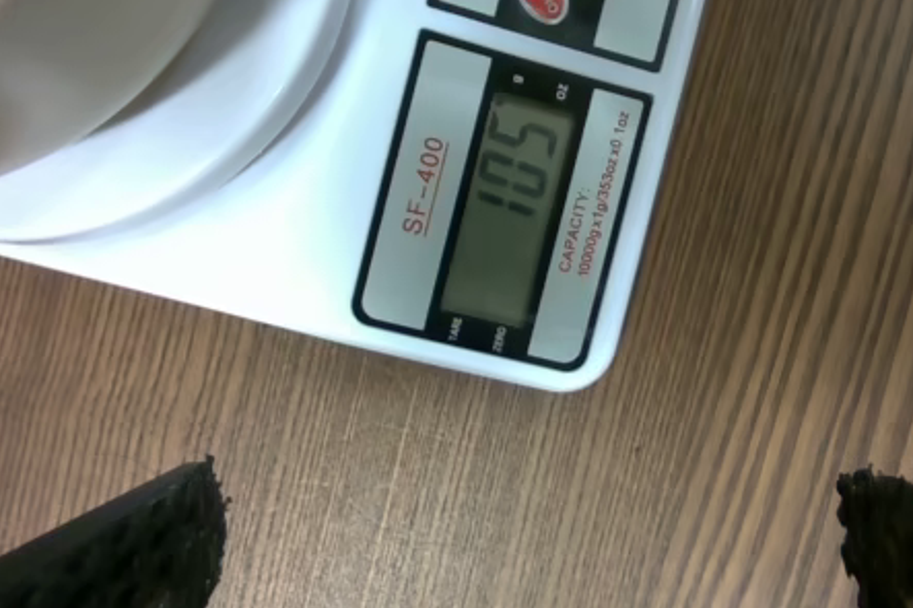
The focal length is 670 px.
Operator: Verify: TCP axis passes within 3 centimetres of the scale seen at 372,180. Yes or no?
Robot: no
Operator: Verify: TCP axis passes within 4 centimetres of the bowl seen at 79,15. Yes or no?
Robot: no
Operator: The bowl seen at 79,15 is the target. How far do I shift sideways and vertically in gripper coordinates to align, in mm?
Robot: left by 56 and up by 64
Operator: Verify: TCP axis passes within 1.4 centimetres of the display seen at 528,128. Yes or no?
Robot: no
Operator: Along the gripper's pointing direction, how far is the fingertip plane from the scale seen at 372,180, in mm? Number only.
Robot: 73
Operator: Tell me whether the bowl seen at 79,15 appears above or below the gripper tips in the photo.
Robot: above
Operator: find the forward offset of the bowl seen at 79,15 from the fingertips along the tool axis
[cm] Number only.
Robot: 1.5
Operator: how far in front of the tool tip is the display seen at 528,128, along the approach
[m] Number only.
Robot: 0.081
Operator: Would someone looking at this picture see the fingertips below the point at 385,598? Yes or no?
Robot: no
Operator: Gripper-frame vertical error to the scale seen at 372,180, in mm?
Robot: up by 24
